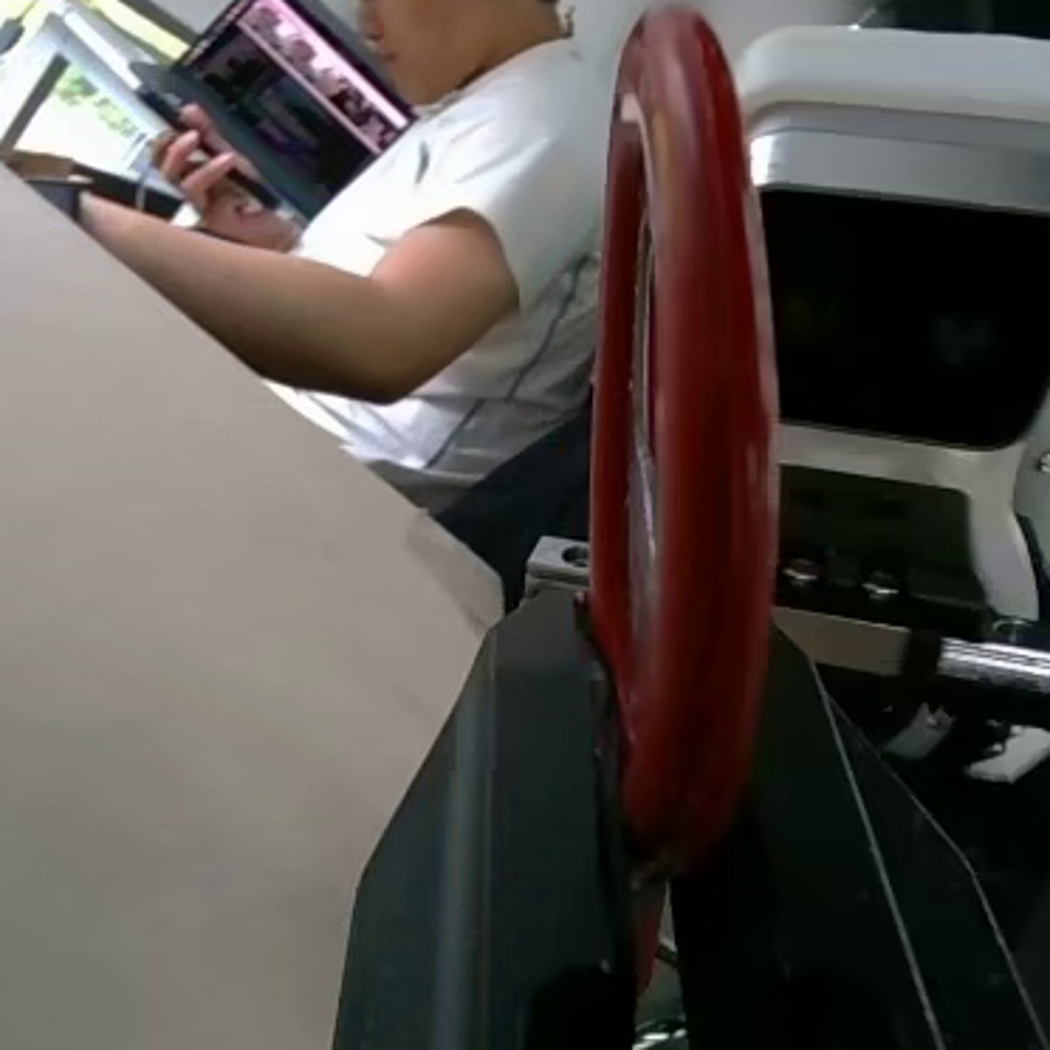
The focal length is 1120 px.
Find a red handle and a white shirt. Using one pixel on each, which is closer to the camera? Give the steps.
Red handle: at (684, 376), depth ≈ 5.9 cm
White shirt: at (509, 151), depth ≈ 89.8 cm
Depths: 5.9 < 89.8
Answer: red handle
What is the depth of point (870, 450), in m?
0.155
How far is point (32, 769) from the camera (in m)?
0.238
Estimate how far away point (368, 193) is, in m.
0.952
